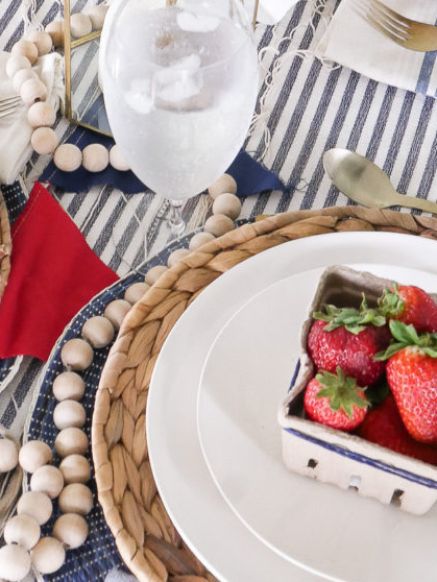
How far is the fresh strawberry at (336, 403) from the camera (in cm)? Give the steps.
Edges: (303, 400), (368, 400)
Actual span ≈ 3.6 cm
Span in the image = 368 - 303 = 65 px
Focal length ≈ 1180 px
Distance = focal length * actual span / span in the image = 1180 * 3.6 / 65 = 65.4 cm
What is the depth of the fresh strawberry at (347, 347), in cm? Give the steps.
Edges: (363, 297), (363, 386)
Actual span ≈ 5.1 cm
Span in the image = 386 - 297 = 89 px
Distance = focal length * actual span / span in the image = 1180 * 5.1 / 89 = 67.6 cm
